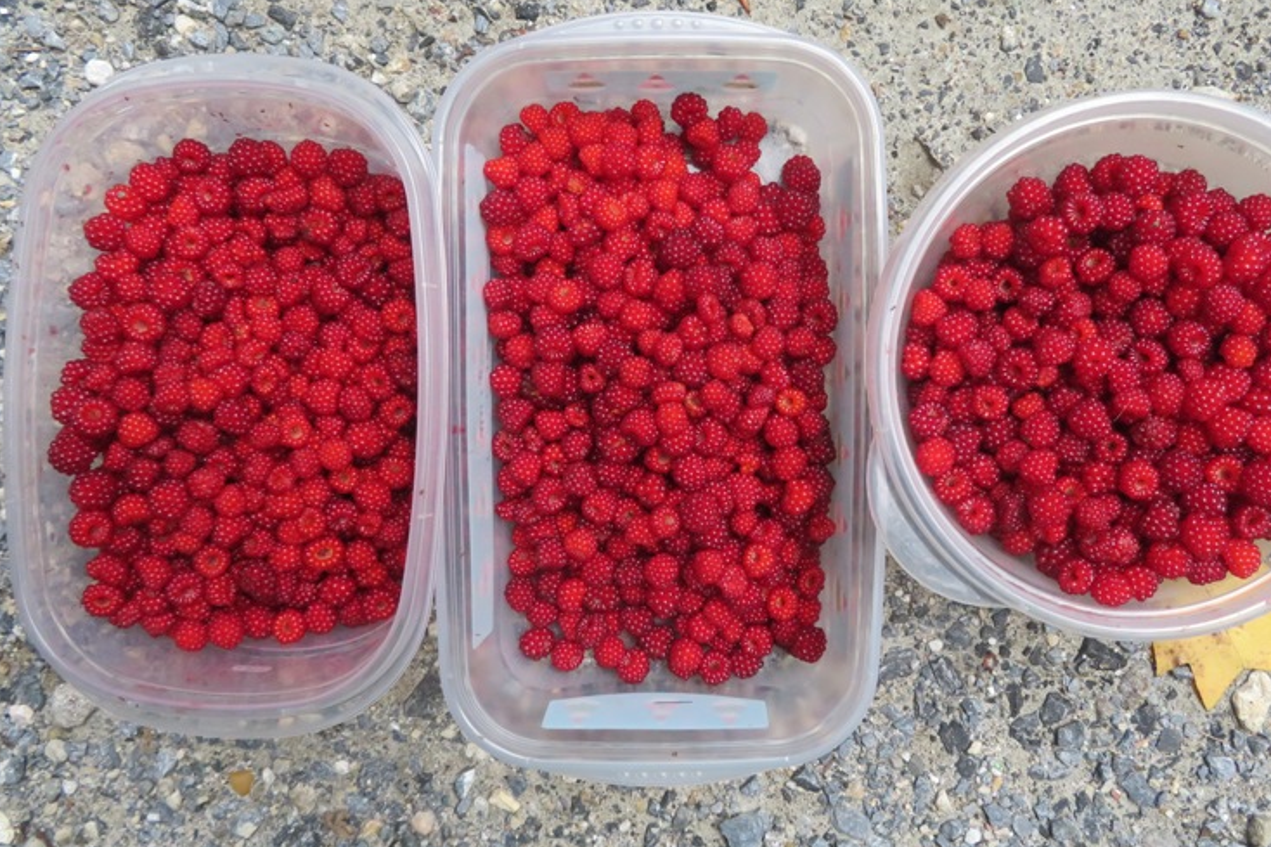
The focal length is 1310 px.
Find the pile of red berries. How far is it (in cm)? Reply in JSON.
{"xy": [657, 390], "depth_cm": 36.6}
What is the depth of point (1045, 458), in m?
0.34
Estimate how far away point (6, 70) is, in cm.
41.1
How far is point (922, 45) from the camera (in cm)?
43.1
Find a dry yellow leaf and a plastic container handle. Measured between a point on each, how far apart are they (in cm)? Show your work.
Dry yellow leaf: at (1228, 655), depth ≈ 41.8 cm
Plastic container handle: at (664, 25), depth ≈ 37.6 cm
Gap across the image ≈ 26.1 cm
Depth gap = 41.8 - 37.6 = 4.2 cm
Total distance = sqrt(gap across the image^2 + depth gap^2) = sqrt(26.1^2 + 4.2^2) = 26.4 cm
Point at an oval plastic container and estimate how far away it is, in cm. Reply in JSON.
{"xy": [482, 539], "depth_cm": 39.3}
